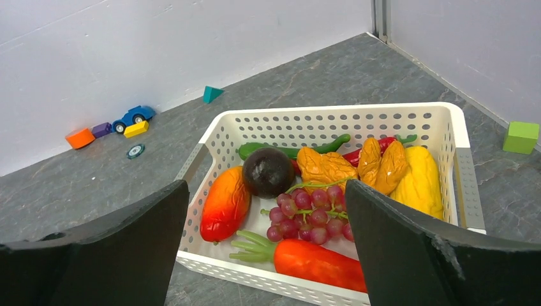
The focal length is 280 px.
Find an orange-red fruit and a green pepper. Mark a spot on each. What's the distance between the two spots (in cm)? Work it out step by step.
Orange-red fruit: at (226, 207), depth ≈ 31.9 cm
Green pepper: at (325, 149), depth ≈ 35.7 cm
Difference across the image ≈ 14.0 cm
Depth difference = 35.7 - 31.9 = 3.8 cm
Distance = √(difference across the image² + depth difference²) = √(14.0² + 3.8²) = 14.5 cm
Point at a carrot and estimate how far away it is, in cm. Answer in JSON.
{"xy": [303, 259], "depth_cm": 26.0}
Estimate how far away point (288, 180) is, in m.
0.329
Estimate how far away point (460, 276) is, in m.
0.060
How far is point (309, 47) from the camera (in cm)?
62.9
